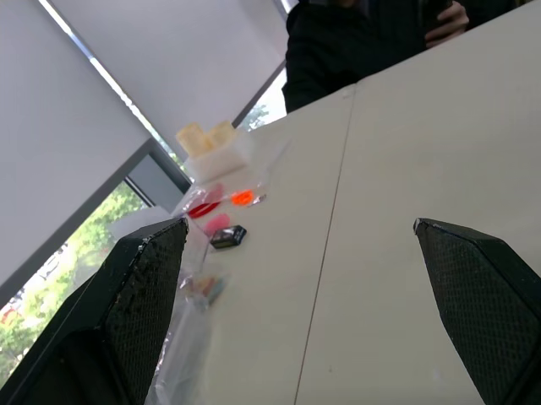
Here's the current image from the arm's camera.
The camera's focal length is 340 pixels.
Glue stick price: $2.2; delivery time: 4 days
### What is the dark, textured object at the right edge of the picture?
A gripper finger

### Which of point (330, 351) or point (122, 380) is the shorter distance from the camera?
point (122, 380)

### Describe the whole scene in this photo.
A tilted view from between two black gripper fingers looks across a pale tabletop with a thin seam running along it. Small items and clear plastic bags sit toward the left side, near windows with grey blinds. A person in dark clothing is partly visible at the far side of the table.

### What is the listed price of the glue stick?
The glue stick is listed at $2.2.

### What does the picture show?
It shows a light-coloured table seen past two black gripper fingers, with small objects and plastic bags on it and a person in dark clothes behind it.

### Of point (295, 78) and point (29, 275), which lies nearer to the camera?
point (29, 275)

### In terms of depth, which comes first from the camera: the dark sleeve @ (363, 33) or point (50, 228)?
point (50, 228)

